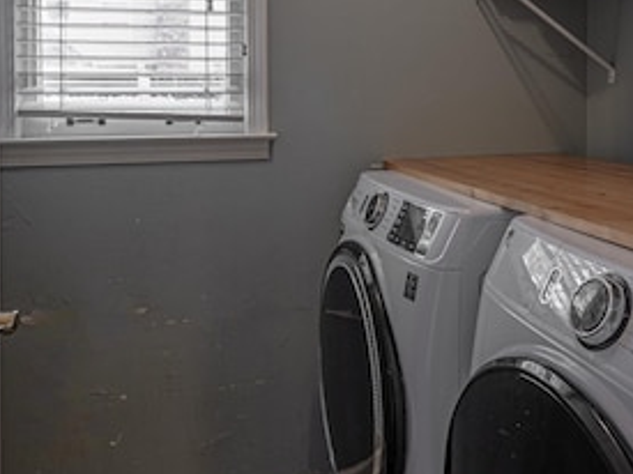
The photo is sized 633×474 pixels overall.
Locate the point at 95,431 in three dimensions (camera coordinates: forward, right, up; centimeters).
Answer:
(215, -60, -52)

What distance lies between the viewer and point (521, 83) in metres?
2.27

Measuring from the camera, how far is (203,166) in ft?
6.88

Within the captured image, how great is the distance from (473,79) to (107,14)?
110cm

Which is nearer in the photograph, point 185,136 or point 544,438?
point 544,438

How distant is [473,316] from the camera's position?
1297 millimetres

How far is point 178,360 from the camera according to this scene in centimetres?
217

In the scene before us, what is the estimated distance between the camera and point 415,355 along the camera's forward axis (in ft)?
4.47

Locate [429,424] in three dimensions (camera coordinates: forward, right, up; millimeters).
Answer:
(1342, 200, -322)

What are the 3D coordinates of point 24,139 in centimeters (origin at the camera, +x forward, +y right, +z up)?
(198, -77, 27)

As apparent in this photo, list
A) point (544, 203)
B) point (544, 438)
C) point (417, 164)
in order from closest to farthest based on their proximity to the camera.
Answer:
point (544, 438) → point (544, 203) → point (417, 164)

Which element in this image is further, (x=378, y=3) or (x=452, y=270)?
(x=378, y=3)

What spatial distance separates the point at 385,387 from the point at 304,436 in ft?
2.88

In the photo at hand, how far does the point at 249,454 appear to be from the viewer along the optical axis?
226 cm

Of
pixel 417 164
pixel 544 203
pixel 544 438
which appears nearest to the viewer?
pixel 544 438

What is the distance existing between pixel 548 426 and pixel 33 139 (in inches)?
61.6

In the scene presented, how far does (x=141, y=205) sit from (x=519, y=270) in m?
1.26

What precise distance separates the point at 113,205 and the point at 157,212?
12 cm

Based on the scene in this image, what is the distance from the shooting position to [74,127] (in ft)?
6.71

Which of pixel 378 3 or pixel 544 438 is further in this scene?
pixel 378 3

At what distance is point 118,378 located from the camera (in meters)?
2.14

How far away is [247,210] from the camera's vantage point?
7.05 feet

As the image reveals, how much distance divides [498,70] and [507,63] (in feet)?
0.13
